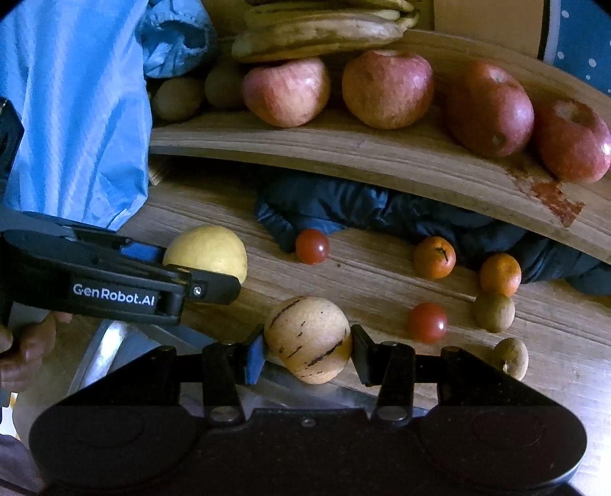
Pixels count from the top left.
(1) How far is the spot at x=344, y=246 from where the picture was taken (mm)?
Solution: Approximately 213 millimeters.
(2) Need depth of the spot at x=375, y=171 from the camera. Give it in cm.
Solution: 16.3 centimeters or so.
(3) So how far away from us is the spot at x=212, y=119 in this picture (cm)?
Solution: 23.5 centimeters.
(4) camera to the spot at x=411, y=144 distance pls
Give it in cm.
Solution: About 17.0 centimeters from the camera.
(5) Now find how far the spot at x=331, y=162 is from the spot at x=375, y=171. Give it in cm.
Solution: Just about 2.9 centimeters.
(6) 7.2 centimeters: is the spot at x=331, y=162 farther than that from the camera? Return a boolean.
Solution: True
